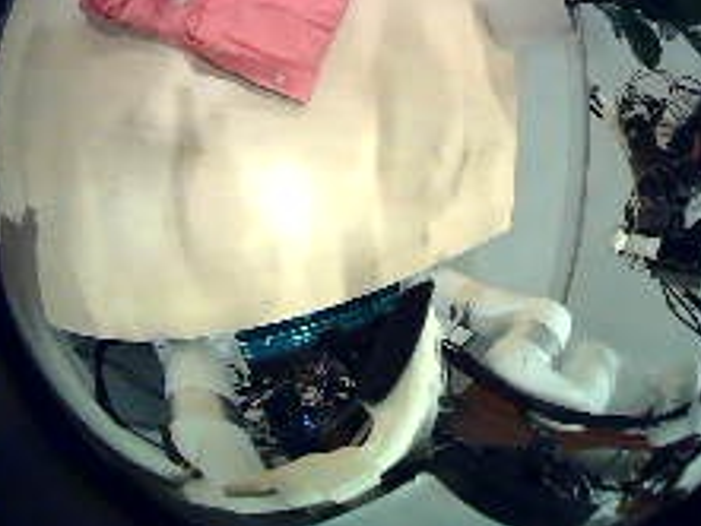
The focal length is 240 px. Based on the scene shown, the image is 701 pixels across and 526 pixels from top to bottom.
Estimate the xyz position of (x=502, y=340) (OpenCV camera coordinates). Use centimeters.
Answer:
(21.4, 13.9, 33.8)

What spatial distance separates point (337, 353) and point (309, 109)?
45.3cm

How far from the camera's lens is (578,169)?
664mm

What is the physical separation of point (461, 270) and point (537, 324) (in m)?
1.216

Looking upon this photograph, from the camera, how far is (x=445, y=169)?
413 millimetres

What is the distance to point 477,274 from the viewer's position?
1.359 metres

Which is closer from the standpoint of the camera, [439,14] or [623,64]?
[439,14]

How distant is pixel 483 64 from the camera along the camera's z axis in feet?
1.159

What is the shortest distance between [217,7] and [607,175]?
4.073ft

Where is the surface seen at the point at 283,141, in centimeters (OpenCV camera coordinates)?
(-8.7, -13.7, 26.7)

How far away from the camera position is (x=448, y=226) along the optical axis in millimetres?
478

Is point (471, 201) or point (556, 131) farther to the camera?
point (556, 131)

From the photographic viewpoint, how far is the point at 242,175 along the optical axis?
0.265 meters

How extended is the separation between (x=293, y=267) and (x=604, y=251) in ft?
3.897

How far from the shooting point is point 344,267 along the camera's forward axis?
0.387m

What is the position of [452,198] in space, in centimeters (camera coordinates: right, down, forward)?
(20.5, -12.2, 45.2)

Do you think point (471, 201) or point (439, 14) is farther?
point (471, 201)

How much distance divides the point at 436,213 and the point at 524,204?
33.00 inches

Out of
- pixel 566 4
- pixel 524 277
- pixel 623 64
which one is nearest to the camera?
pixel 566 4

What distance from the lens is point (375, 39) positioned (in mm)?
244

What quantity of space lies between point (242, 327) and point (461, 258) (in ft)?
4.405

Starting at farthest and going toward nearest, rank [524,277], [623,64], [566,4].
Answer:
[524,277], [623,64], [566,4]

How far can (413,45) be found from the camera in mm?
270
